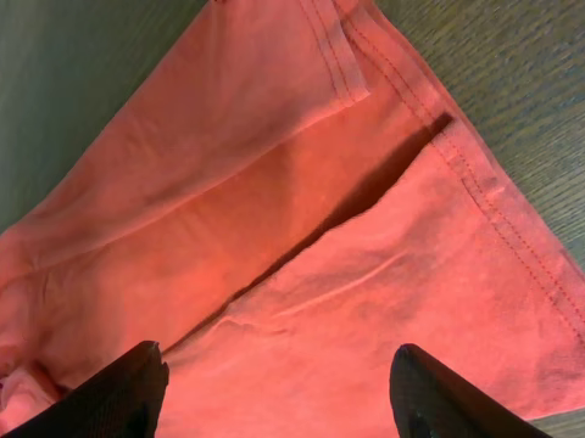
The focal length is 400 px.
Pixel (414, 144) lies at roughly 0.20 m from the camera.
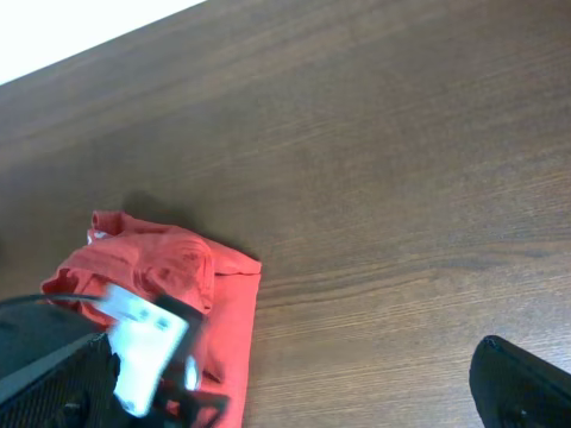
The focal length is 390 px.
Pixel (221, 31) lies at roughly 0.50 m from the camera.
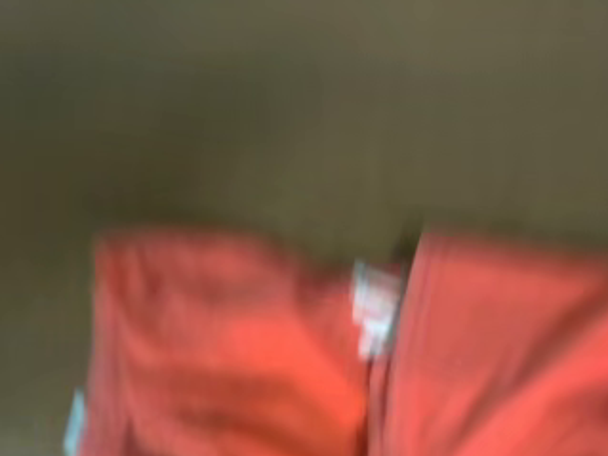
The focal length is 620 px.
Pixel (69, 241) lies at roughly 0.44 m from the camera.
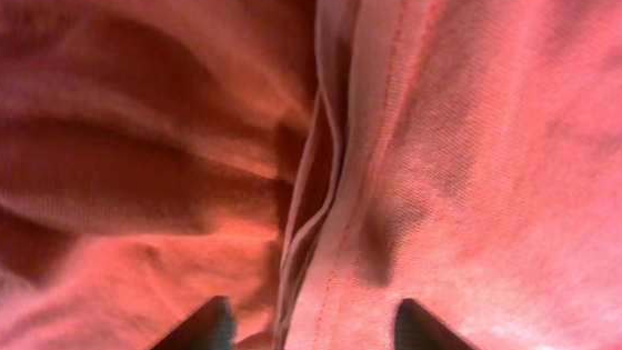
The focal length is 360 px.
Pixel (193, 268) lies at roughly 0.11 m from the camera.
